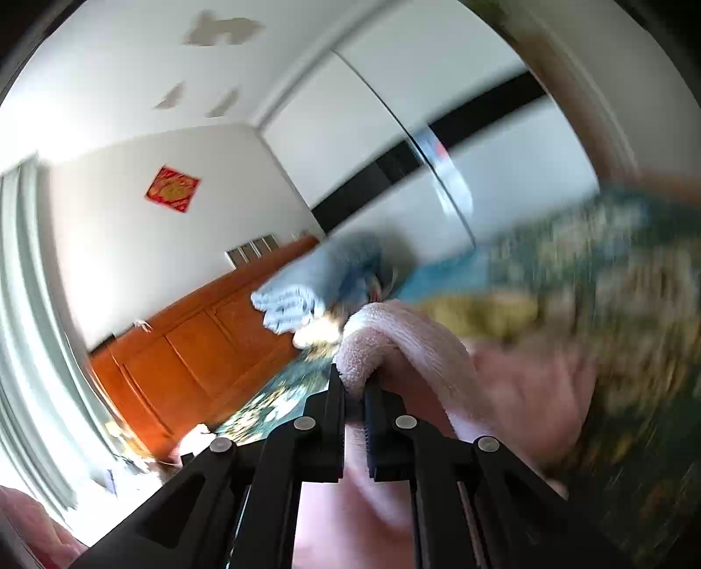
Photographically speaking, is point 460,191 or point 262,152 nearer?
point 460,191

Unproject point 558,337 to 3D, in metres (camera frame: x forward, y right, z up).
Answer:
(0.356, 0.356, -0.063)

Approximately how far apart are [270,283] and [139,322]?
729 mm

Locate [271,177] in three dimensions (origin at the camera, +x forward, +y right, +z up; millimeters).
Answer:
(2036, -653, 1039)

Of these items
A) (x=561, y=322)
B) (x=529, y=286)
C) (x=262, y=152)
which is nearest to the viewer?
(x=561, y=322)

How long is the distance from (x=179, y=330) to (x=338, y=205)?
151.6 centimetres

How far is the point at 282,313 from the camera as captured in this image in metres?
1.324

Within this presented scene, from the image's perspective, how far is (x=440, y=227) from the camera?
174.8 centimetres

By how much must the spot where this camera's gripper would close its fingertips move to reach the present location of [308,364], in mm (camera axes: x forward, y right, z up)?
(1126, -198, -267)

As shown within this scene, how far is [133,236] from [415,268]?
1802 millimetres

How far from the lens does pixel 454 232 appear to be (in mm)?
1714

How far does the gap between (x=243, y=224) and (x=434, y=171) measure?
1.353 m

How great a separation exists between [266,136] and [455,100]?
65.41 inches

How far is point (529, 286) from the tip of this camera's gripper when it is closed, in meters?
0.724

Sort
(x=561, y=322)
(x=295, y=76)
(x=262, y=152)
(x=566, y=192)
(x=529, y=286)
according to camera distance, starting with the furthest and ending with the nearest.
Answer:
(x=262, y=152)
(x=295, y=76)
(x=566, y=192)
(x=529, y=286)
(x=561, y=322)

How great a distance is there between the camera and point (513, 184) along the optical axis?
1.361 m

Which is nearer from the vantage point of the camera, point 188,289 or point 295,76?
point 188,289

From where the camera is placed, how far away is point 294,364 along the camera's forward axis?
4.444 ft

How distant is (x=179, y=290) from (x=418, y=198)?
64.14 inches

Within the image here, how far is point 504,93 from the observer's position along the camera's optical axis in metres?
1.081

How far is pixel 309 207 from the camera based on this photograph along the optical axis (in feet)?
7.280

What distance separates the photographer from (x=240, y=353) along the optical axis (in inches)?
49.59

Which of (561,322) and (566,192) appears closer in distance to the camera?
(561,322)

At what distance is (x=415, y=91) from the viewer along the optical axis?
53.30 inches

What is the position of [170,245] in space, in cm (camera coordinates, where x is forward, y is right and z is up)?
(131.2, -105.3, 32.5)

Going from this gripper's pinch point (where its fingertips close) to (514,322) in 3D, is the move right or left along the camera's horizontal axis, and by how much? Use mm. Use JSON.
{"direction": "right", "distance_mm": 308}

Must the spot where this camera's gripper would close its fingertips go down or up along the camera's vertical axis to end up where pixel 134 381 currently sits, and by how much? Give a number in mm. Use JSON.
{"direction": "down", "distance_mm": 307}
